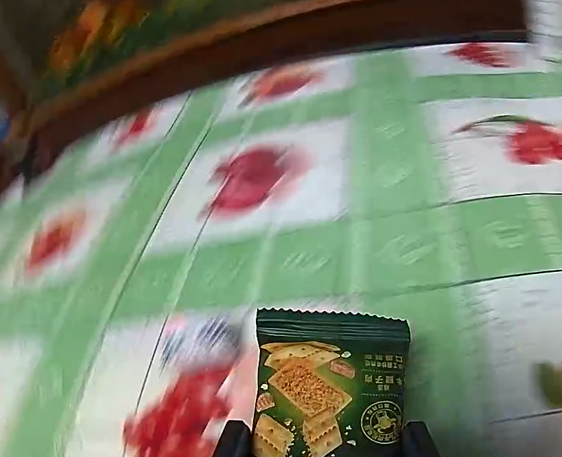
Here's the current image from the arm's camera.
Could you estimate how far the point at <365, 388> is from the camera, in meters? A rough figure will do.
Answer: 0.12 m
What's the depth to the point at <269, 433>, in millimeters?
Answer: 109 mm
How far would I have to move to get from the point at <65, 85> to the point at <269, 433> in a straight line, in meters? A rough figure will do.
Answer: 1.45 m
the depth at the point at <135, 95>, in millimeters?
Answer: 1210 mm
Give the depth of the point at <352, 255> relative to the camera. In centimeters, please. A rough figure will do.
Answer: 22 cm
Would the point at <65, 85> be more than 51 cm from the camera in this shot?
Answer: Yes
